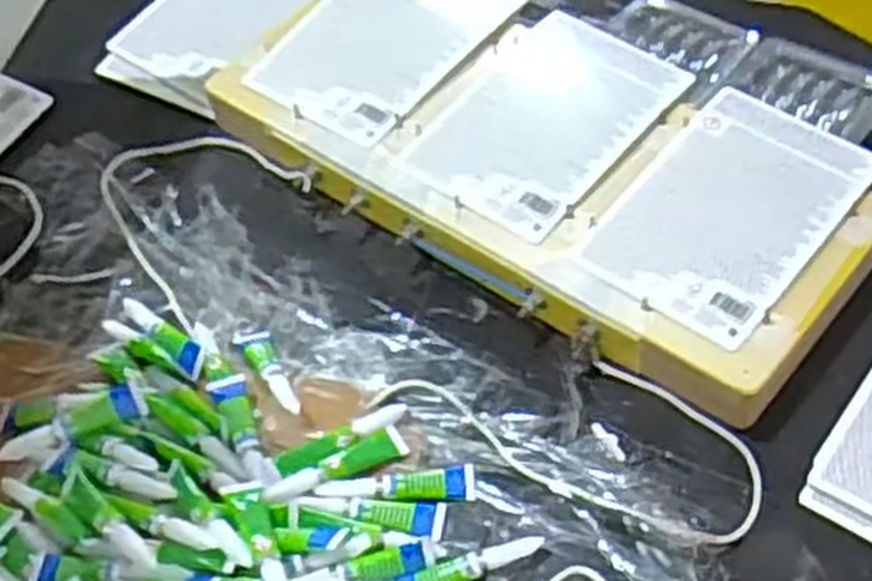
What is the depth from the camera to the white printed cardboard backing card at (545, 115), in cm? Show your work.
Edge pixels: (621, 41), (463, 208)
Actual size across the line of sight ~ 14.6 cm
Apparent size = sqrt((621 - 463)**2 + (208 - 41)**2) = 230 px
Focal length ~ 1040 px
Depth = focal length * actual size / apparent size = 1040 * 14.6 / 230 = 66.0 cm
